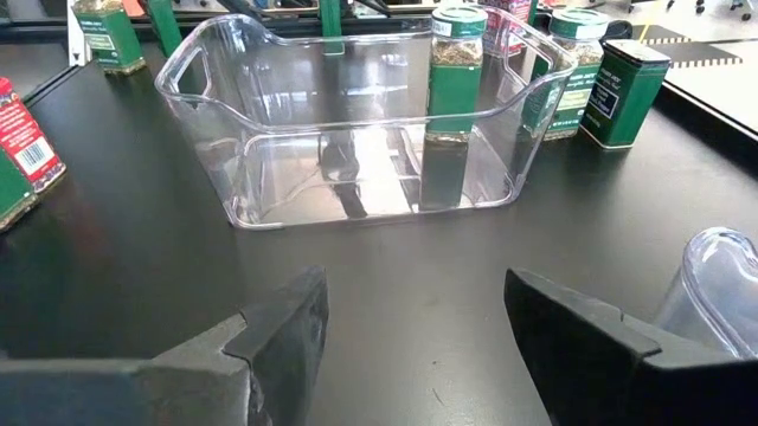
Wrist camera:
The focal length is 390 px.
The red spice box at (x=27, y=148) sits 35.3 cm from the gripper's fingertips.
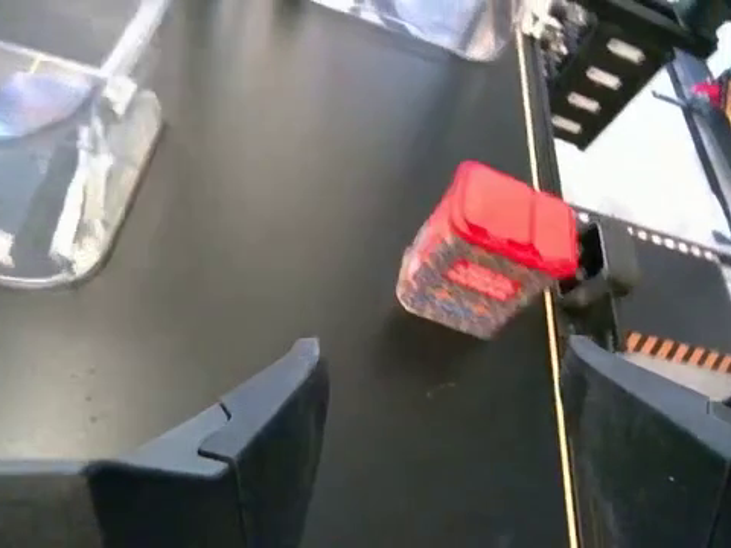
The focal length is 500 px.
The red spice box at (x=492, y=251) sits 12.0 cm from the gripper's fingertips.
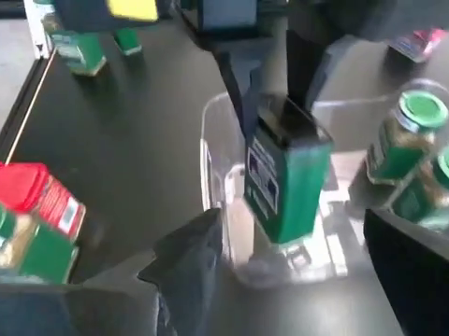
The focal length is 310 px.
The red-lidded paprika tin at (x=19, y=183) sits 27.4 cm from the gripper's fingertips.
